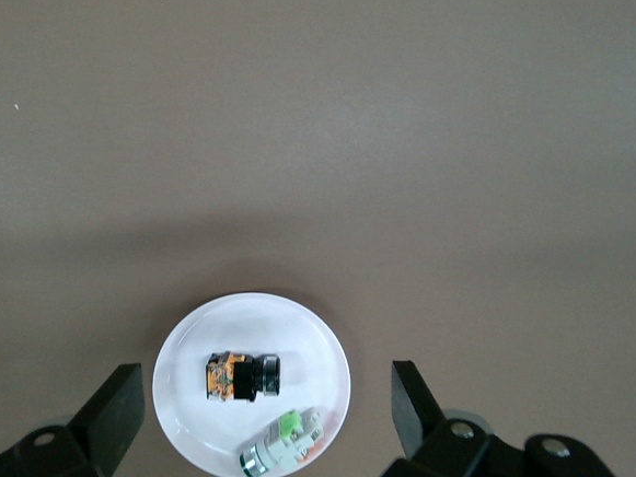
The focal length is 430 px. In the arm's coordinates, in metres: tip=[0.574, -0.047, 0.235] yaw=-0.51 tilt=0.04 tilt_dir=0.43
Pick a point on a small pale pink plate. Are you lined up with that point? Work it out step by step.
Small pale pink plate: pixel (187, 410)
Going straight down, the gripper lands at: (274, 258)
Offset right in the image ~ -0.086 m
Offset up in the image ~ -0.148 m
Image right, in the arm's axes = (cos(yaw), sin(yaw)) = (cos(-0.51), sin(-0.51)) = (0.873, -0.488)
Image up, in the arm's axes = (-sin(yaw), cos(yaw)) = (0.488, 0.873)
Move = offset right * image right + offset up * image up = -0.086 * (0.873, -0.488) + (-0.148) * (0.488, 0.873) = (-0.147, -0.087) m
New position = tip + move = (0.574, -0.047) + (-0.147, -0.087) = (0.427, -0.134) m
Distance to move = sqrt((-0.147)**2 + (-0.087)**2) = 0.171 m
Lined up (within 0.02 m)? 0.171 >= 0.02, so no
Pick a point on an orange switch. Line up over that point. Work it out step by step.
Orange switch: pixel (241, 376)
Going straight down, the gripper lands at: (274, 258)
Offset right in the image ~ -0.030 m
Offset up in the image ~ -0.102 m
Image right, in the arm's axes = (cos(yaw), sin(yaw)) = (cos(-0.51), sin(-0.51)) = (0.873, -0.488)
Image up, in the arm's axes = (-sin(yaw), cos(yaw)) = (0.488, 0.873)
Move = offset right * image right + offset up * image up = -0.030 * (0.873, -0.488) + (-0.102) * (0.488, 0.873) = (-0.076, -0.074) m
New position = tip + move = (0.574, -0.047) + (-0.076, -0.074) = (0.498, -0.121) m
Distance to move = sqrt((-0.076)**2 + (-0.074)**2) = 0.106 m
Already lined up (within 0.02 m)? 0.106 >= 0.02, so no
